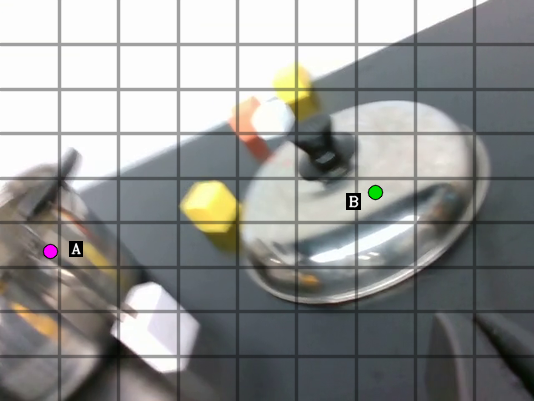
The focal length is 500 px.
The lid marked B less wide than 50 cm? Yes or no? Yes
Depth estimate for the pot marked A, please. 41.4 cm or so.
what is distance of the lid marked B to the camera Close to 37.0 cm.
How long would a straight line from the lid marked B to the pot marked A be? Roughly 26.3 cm.
